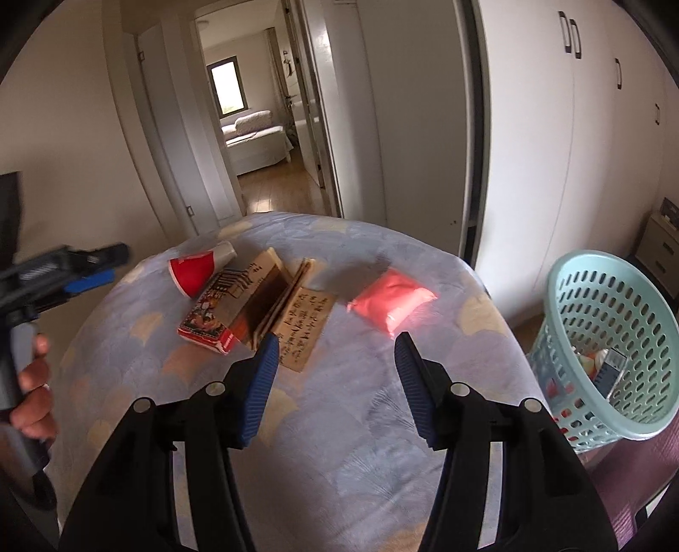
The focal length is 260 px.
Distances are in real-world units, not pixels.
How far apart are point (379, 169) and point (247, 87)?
14.640 feet

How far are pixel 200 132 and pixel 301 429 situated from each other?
87.35 inches

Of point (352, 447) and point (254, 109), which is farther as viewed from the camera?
point (254, 109)

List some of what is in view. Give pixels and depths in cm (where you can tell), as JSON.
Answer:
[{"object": "pink packet", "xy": [391, 302], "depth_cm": 19.2}, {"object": "round table", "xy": [352, 459], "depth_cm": 13.2}, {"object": "mint basket", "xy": [611, 340]}, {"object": "open booklet", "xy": [293, 310], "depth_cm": 22.9}]

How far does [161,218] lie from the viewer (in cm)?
92.5

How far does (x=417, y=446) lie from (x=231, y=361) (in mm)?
157

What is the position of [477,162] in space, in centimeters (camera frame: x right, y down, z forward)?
(26.6, -21.7, 41.7)

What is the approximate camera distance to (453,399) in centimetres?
7.0

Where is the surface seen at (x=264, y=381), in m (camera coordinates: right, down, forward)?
(-0.029, 0.041, 0.092)

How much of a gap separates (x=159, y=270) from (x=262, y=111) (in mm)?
4653

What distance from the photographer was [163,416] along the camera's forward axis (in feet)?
0.20

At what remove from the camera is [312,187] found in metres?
2.50

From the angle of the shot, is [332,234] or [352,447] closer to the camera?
[352,447]

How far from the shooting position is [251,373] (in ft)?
0.28

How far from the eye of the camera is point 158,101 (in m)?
1.33

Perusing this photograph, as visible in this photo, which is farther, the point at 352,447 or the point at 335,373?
the point at 335,373

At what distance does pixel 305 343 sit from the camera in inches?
7.98

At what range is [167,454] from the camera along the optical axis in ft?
0.17
